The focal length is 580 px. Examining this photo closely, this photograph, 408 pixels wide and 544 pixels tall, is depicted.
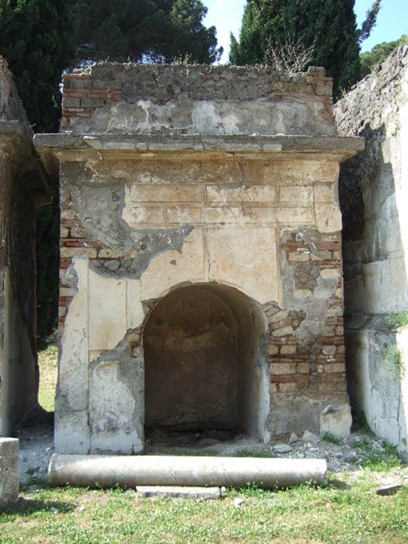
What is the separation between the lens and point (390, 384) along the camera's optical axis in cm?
647

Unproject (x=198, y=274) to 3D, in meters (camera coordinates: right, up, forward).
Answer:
(-0.06, -0.03, 6.77)

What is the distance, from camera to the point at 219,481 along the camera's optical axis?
5.41m

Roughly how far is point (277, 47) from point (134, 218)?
8014 mm

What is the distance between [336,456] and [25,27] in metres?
9.82

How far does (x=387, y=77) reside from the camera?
707cm

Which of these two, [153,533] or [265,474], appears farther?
[265,474]

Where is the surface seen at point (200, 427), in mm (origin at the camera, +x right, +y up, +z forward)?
(-60, -2330, 8719)

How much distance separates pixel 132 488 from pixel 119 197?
3.20 metres

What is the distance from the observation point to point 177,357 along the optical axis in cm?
915

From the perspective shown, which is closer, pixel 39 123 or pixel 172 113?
pixel 172 113

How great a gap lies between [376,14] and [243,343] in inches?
408

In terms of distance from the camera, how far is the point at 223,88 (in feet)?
23.4

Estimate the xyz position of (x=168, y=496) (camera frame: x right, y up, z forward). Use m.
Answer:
(-0.32, -2.02, 5.25)

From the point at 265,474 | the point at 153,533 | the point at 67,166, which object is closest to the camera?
the point at 153,533

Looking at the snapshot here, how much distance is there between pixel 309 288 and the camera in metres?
6.88

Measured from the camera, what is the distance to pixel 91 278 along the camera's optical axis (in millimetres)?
6641

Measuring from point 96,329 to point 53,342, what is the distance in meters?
9.25

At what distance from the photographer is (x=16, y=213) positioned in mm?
7875

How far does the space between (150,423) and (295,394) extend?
296 centimetres

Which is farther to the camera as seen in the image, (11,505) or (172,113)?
(172,113)

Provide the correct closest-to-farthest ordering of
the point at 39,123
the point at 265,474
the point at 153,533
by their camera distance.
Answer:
the point at 153,533 < the point at 265,474 < the point at 39,123

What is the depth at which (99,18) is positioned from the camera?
1554 centimetres
